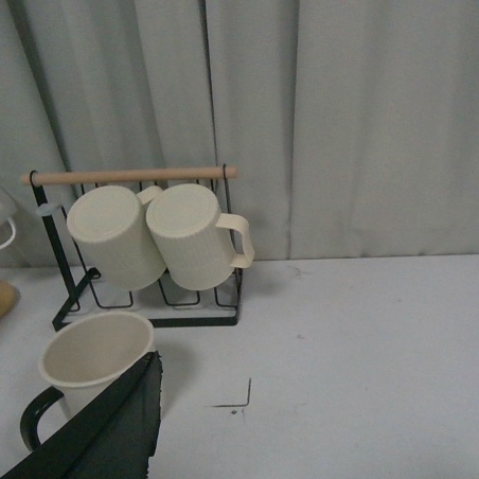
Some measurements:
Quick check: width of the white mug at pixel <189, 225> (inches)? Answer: That'd be about 3.5 inches.
